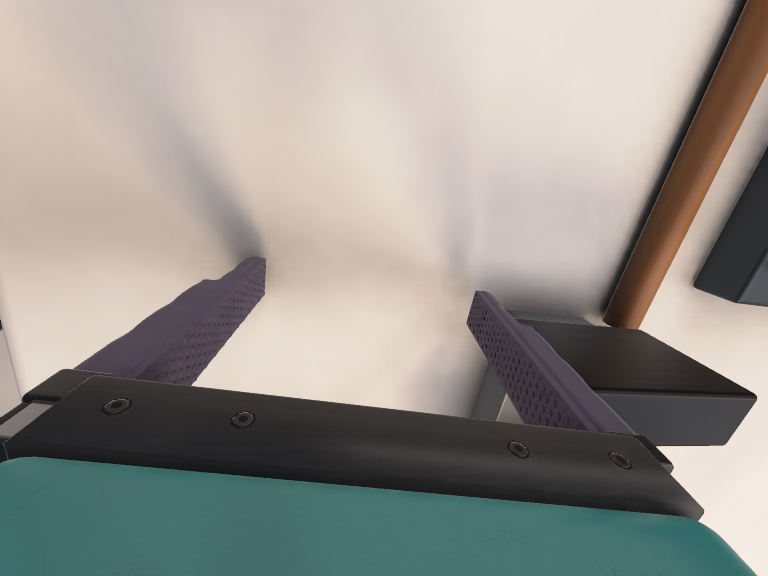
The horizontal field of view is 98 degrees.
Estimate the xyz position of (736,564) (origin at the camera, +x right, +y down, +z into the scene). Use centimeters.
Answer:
(5.9, 4.6, 5.5)

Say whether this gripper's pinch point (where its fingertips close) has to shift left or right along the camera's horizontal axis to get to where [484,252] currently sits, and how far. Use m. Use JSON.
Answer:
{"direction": "right", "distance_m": 0.078}

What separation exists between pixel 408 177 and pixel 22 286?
0.230 meters

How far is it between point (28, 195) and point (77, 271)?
1.71 inches

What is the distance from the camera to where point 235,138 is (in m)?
0.179

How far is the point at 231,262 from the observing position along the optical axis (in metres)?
0.204

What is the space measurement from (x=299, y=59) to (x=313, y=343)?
6.66 inches

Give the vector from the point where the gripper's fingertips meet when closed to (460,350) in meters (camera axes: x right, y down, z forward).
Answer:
(0.068, 0.046, 0.051)

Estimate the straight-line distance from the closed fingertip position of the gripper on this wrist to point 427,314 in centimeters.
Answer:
5.5

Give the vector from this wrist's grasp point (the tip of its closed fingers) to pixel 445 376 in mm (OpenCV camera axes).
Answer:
(57, 68, 59)

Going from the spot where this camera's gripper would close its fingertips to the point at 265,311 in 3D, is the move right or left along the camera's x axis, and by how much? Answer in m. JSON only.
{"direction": "left", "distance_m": 0.070}

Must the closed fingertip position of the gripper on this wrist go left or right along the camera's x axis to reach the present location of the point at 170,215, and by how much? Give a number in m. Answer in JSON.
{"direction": "left", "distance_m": 0.112}

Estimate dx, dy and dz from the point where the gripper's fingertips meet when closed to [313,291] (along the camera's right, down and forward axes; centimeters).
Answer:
(-3.8, 0.0, 1.2)

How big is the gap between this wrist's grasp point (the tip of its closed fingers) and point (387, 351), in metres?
0.061

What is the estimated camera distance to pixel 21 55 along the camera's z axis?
152 millimetres

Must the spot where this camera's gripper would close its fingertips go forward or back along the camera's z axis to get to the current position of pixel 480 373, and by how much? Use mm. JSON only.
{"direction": "forward", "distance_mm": 64}

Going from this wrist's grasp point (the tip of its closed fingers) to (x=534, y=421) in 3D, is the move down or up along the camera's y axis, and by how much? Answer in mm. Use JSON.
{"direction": "down", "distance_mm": 49}

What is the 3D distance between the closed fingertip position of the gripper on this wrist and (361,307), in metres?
0.026

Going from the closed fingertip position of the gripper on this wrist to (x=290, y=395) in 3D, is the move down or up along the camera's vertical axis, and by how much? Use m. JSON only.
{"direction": "down", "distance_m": 0.077}

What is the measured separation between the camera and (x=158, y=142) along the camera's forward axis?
6.84 inches
